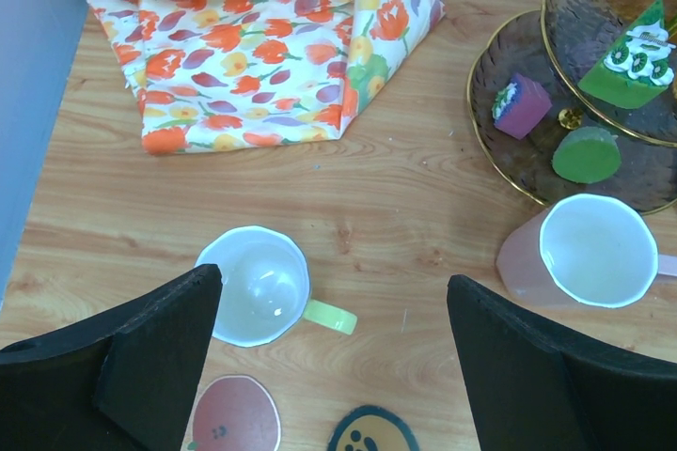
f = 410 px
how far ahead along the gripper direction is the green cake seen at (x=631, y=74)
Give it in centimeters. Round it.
18 centimeters
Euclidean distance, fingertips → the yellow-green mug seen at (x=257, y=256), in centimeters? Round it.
21 centimeters
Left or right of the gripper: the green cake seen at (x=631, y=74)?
Right
